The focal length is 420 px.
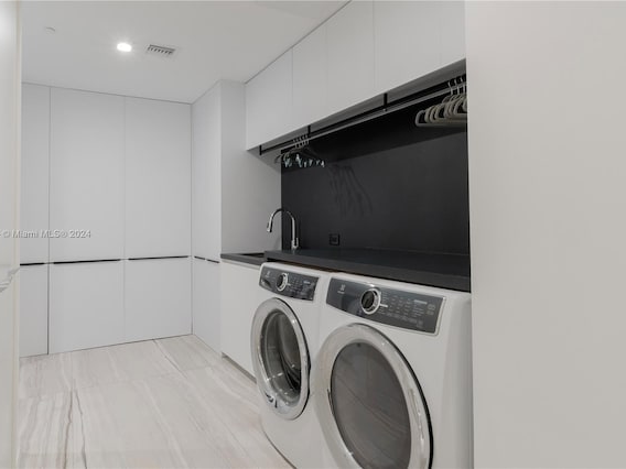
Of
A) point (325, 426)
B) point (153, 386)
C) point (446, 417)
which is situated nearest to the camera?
point (446, 417)

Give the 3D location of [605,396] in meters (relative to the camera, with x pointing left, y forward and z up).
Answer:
(-0.49, 0.72, -0.27)

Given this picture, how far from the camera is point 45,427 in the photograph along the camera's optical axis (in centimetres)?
222

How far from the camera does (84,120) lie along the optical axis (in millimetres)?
3626

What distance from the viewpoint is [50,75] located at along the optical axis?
3259 millimetres

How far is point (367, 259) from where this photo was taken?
179cm

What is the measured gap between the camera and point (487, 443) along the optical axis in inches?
37.0

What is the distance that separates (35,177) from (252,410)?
268 centimetres

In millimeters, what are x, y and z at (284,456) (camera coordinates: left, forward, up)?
(130, 1900, -1016)

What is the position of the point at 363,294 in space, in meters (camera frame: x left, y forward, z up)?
(-0.17, 1.42, -0.20)

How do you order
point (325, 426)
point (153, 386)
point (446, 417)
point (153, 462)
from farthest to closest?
point (153, 386)
point (153, 462)
point (325, 426)
point (446, 417)

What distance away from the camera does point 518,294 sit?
33.8 inches

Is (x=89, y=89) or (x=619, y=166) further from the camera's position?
(x=89, y=89)

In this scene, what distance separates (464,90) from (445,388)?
1196 mm

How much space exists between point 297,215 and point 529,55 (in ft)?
8.82

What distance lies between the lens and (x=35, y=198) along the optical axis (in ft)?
11.2

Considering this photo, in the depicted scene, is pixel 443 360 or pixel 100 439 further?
pixel 100 439

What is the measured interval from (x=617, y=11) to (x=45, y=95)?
402 cm

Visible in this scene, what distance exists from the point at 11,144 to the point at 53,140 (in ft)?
7.75

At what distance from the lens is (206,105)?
12.2 ft

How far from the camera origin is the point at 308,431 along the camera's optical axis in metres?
1.72

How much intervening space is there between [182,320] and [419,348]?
332 cm

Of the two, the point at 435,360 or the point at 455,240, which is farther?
the point at 455,240
